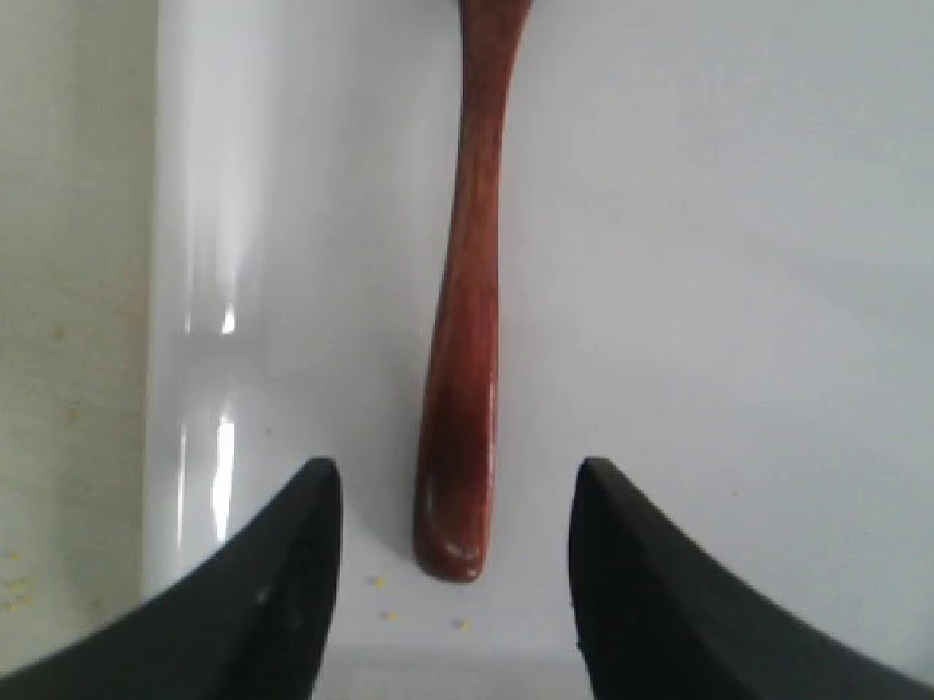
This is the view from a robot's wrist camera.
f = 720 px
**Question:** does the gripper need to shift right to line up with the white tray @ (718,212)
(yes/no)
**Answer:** yes

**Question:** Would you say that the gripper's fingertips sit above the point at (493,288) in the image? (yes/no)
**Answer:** no

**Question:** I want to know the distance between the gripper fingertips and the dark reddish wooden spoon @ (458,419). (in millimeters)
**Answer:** 28 mm

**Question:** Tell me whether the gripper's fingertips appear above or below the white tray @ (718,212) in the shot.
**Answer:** below

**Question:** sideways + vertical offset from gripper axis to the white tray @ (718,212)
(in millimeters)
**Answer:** right: 53 mm, up: 41 mm

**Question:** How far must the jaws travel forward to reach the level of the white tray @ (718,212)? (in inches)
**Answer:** 1.7 in

